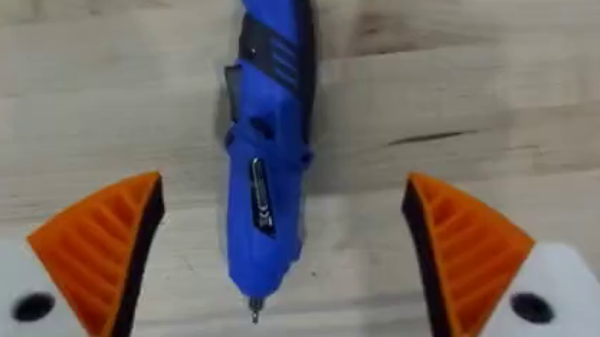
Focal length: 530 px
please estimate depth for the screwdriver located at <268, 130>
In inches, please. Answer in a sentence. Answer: The screwdriver located at <268, 130> sits 12.5 inches from the camera.
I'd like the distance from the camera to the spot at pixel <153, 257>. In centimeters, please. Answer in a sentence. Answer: Along the camera's viewing axis, the spot at pixel <153, 257> is 37.6 centimeters out.
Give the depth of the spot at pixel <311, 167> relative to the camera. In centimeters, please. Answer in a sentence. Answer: The depth of the spot at pixel <311, 167> is 36.3 centimeters.
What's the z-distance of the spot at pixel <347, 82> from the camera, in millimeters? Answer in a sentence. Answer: From where the picture was taken, the spot at pixel <347, 82> is about 351 millimeters away.
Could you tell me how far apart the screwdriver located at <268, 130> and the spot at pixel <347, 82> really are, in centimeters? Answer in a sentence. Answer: The estimated distance from the spot at pixel <347, 82> to the screwdriver located at <268, 130> is 6.9 centimeters.
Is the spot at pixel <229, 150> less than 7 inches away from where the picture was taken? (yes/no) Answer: No
